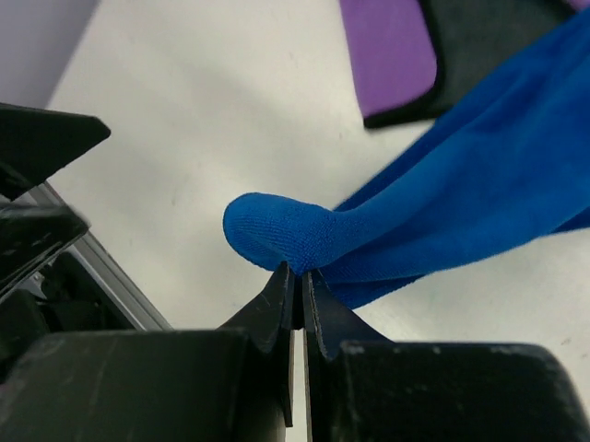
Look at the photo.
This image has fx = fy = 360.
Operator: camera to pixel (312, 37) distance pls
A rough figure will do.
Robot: Approx. 14 in.
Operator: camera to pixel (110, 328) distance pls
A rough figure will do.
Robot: Approx. 17 in.
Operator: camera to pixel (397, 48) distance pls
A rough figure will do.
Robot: Approx. 13 in.
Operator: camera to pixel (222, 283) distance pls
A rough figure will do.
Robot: Approx. 16 in.
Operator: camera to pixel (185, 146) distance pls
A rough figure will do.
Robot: Approx. 17 in.
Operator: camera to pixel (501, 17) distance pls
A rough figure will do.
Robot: Approx. 12 in.
